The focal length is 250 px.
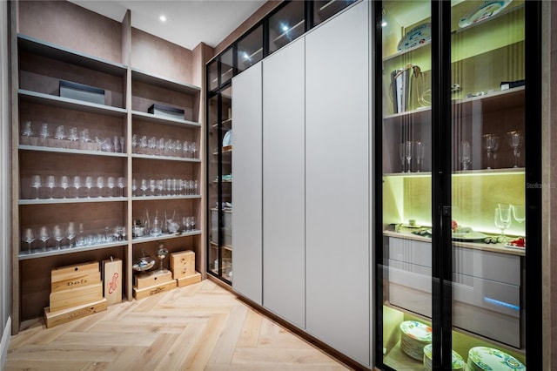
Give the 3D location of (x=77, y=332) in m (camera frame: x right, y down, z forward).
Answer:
(-1.62, 1.19, 2.01)

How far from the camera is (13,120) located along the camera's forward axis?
192cm

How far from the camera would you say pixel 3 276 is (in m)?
1.75

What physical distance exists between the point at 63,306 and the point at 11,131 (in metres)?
1.54

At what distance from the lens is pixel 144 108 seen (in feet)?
9.57

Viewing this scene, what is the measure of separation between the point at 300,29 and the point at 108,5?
1.99 metres

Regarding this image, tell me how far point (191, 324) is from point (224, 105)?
2248 mm

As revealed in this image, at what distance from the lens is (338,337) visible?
1.61 metres

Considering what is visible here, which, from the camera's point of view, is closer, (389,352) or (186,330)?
(389,352)

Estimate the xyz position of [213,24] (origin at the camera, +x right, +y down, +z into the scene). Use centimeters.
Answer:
(-70, -173, 267)

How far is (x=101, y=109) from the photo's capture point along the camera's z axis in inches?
94.6

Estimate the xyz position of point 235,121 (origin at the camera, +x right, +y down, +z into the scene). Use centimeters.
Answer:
(-44, -65, 252)

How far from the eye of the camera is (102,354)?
68.2 inches

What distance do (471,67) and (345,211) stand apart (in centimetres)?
96

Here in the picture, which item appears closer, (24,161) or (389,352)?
(389,352)

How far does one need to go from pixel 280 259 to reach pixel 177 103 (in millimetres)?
2391

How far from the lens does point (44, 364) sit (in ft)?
5.38

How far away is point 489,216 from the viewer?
1.14m

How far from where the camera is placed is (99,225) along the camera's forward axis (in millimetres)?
2592

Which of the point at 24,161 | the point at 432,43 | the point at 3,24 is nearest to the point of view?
the point at 432,43

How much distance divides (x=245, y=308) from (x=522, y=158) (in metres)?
2.31

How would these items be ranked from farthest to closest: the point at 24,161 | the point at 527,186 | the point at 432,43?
the point at 24,161, the point at 432,43, the point at 527,186
